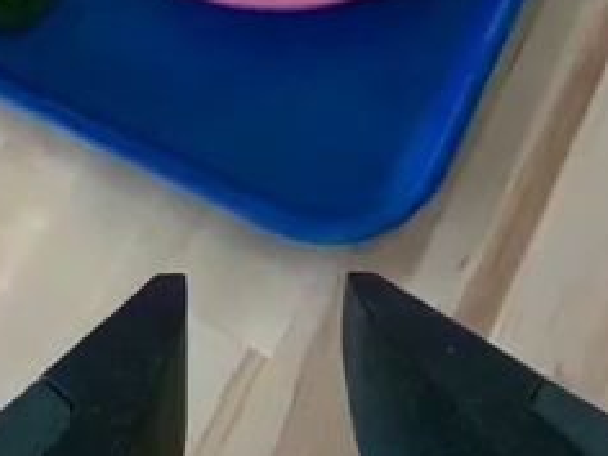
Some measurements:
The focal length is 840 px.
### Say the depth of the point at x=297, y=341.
I'd say 0.419 metres.

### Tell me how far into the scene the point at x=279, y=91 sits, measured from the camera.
Roughly 0.453 metres from the viewpoint.

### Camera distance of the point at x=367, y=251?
About 0.434 metres from the camera.

